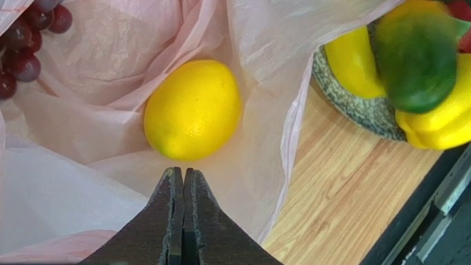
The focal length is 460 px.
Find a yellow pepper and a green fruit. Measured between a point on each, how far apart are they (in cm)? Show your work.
Yellow pepper: pixel (348, 53), depth ≈ 39.0 cm
Green fruit: pixel (415, 49), depth ≈ 35.8 cm
Difference in the image plane ≈ 4.1 cm
Depth difference = 39.0 - 35.8 = 3.2 cm
Straight-line distance = sqrt(difference in the image plane^2 + depth difference^2) = sqrt(4.1^2 + 3.2^2) = 5.2 cm
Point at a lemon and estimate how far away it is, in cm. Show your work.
Location: (194, 107)
Edge pixels: (156, 150), (232, 74)
Apparent span = sqrt((232 - 156)^2 + (150 - 74)^2) = 107 px
True span ≈ 7.9 cm
Distance from the camera = focal length * true span / apparent span = 460 * 7.9 / 107 = 34.0 cm
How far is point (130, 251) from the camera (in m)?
0.082
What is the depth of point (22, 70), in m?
0.314
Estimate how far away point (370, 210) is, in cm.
44.5
